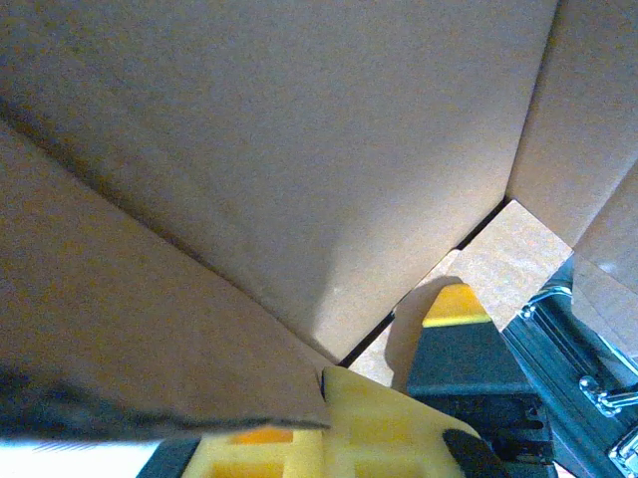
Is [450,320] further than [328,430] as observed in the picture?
Yes

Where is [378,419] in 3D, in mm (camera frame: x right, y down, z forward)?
(12, 33, 71)

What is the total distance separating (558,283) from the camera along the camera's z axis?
29.2cm

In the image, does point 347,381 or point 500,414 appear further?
point 500,414

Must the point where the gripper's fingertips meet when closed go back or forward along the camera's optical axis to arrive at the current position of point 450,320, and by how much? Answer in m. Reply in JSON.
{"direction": "forward", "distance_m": 0.112}

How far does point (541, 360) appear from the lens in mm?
291

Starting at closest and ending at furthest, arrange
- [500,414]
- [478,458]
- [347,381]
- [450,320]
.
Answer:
1. [478,458]
2. [347,381]
3. [500,414]
4. [450,320]

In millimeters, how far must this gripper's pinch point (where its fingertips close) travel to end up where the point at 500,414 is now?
128

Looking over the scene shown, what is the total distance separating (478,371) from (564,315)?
0.15 m

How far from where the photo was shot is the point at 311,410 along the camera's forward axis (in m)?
0.07

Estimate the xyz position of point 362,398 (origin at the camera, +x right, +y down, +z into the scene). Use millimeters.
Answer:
(9, 30, 74)

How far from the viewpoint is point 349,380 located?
82mm

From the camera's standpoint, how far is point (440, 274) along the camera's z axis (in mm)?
231

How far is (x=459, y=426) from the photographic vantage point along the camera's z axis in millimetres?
65

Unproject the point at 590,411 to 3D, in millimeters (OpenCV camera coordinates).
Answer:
(205, 127, 287)

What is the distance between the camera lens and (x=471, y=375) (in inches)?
7.39

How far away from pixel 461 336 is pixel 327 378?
139 millimetres

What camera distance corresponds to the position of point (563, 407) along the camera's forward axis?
0.29 metres

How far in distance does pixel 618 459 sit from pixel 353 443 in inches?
13.29

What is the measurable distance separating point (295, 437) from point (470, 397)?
15.1cm

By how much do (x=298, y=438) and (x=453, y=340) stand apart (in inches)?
6.17

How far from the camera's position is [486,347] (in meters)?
0.19

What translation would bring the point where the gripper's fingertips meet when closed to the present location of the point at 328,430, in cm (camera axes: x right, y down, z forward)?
(0.1, -0.4, -2.9)

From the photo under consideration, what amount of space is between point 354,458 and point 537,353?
288 millimetres

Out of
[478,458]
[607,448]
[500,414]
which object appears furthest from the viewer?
[607,448]
